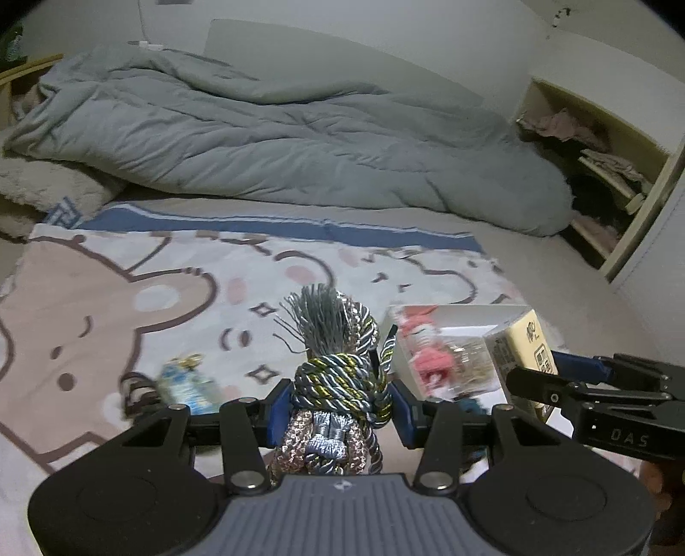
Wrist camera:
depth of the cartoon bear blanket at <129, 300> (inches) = 14.3
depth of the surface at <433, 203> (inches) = 32.3
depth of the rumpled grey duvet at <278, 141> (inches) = 25.4
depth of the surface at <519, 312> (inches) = 21.5
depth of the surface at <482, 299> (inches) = 23.0
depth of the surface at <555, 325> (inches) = 25.0
